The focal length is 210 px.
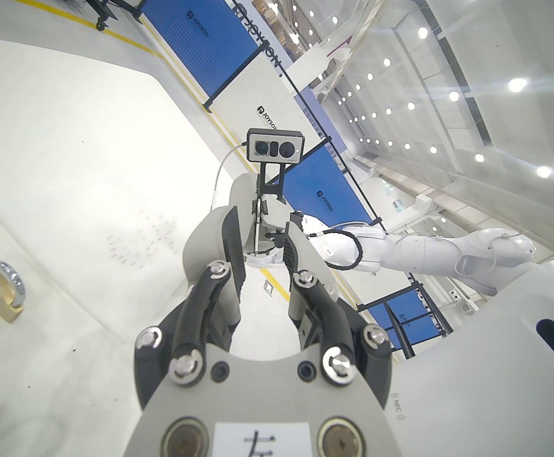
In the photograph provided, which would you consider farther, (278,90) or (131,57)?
(278,90)

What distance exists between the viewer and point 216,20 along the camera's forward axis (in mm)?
2486

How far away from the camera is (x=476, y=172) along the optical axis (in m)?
5.823

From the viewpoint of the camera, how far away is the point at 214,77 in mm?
2797

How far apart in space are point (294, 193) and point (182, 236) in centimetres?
308.2

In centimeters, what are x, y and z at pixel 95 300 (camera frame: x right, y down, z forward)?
(-19.9, 8.2, 22.7)

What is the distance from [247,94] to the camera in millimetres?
2839

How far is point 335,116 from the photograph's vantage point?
7.941 metres

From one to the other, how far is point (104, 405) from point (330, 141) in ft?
10.561

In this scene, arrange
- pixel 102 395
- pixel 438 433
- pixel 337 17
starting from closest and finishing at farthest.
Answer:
1. pixel 102 395
2. pixel 438 433
3. pixel 337 17

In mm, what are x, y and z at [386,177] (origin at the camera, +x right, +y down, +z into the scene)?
(4161, -1833, 7228)

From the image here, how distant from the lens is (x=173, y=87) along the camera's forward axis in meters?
2.473

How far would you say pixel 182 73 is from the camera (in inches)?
112.34

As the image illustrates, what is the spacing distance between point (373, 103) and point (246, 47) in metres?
6.874

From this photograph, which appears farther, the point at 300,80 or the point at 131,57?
the point at 300,80

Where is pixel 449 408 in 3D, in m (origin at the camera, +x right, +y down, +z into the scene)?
(0.258, 0.256, 0.264)

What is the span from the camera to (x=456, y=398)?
267 millimetres

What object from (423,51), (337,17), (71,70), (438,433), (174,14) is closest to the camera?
(438,433)

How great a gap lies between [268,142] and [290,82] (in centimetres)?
309.4

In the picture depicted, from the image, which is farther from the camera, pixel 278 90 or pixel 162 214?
pixel 278 90

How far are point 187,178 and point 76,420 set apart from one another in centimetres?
45.0

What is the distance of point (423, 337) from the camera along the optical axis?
4310 mm

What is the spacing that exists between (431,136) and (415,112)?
92.9cm
